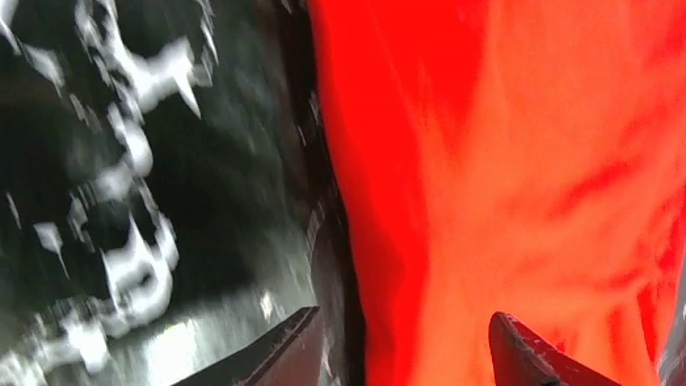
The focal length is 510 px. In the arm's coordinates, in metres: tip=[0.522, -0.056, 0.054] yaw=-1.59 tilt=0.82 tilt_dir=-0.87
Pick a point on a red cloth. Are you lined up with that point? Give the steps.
Red cloth: at (529, 89)
Where the gripper would land if lowered vertically: (339, 280)
Offset right in the picture ~ 0.078 m
Offset up in the picture ~ 0.062 m
Picture right, in the arm's axes = (cos(yaw), sin(yaw)) = (cos(-1.59), sin(-1.59)) = (-0.019, -1.000)
Picture up, in the arm's axes = (-sin(yaw), cos(yaw)) = (1.000, -0.019)
Move = offset right * picture right + offset up * picture up = 0.078 * (-0.019, -1.000) + 0.062 * (1.000, -0.019) = (0.061, -0.079) m
Goal = tip + move = (0.522, -0.056) + (0.061, -0.079) = (0.583, -0.135) m
Length of the move = sqrt(0.061**2 + (-0.079)**2) = 0.100 m
Lined up (within 0.02 m)? 0.100 >= 0.02, so no
